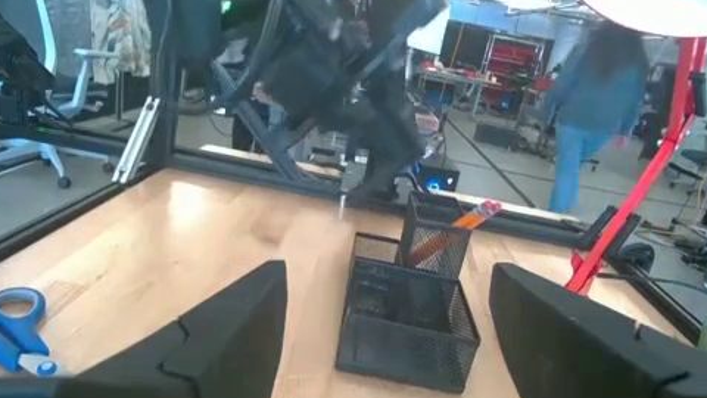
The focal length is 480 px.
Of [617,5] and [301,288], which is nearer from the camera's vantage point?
[617,5]

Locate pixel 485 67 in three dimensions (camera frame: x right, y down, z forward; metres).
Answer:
(1.227, -1.227, 4.502)

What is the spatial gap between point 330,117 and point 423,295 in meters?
0.218

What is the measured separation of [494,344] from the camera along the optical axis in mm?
479

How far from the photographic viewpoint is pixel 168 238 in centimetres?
55.0

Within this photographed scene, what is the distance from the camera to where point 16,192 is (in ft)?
8.575

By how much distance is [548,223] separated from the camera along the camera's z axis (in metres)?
0.796

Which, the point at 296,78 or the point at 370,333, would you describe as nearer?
the point at 296,78

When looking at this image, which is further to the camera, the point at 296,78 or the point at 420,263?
the point at 420,263

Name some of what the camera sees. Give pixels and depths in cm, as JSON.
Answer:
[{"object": "organizer", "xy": [410, 310], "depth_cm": 48.6}]

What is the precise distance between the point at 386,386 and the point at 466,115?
4.384 meters

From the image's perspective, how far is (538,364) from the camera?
0.083 m

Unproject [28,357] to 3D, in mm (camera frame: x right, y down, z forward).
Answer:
(-229, 112, 325)

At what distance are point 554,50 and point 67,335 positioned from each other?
4.729 m

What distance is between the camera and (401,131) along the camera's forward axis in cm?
39.4

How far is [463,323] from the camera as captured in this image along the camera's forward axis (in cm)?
43.0

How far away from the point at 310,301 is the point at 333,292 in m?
0.037

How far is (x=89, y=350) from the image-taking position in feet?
1.154
